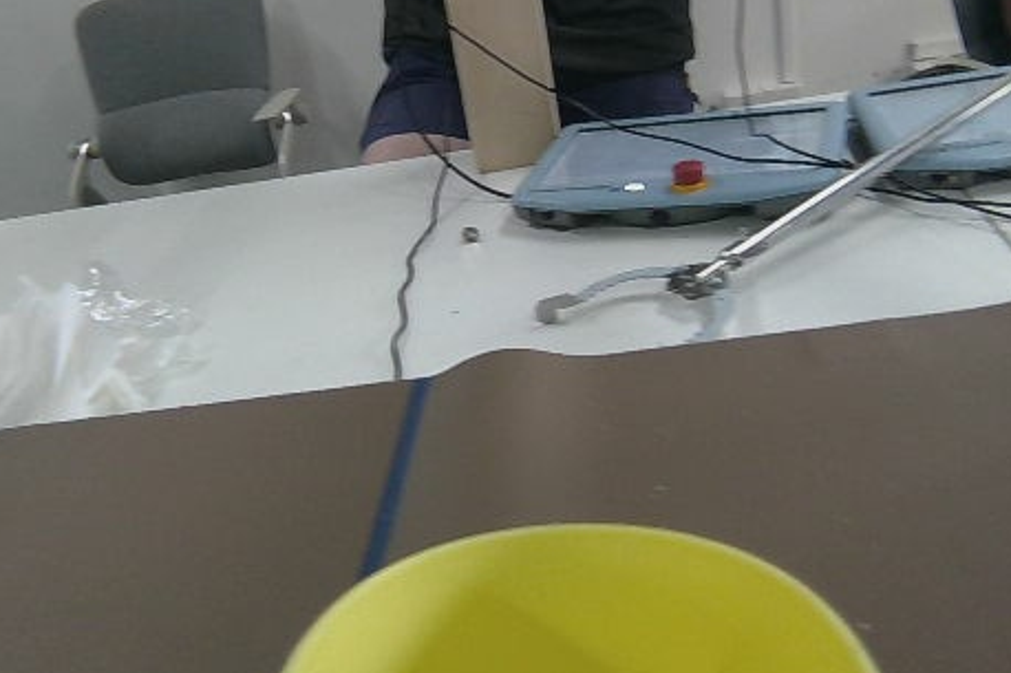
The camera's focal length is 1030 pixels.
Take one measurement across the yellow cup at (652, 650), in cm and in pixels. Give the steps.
Physical size ≈ 7.0 cm
Edges: (296, 650), (864, 650)
Size in pixels = 864 − 296 = 568 px
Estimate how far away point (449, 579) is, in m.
0.150
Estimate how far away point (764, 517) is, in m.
0.410
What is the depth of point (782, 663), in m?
0.137
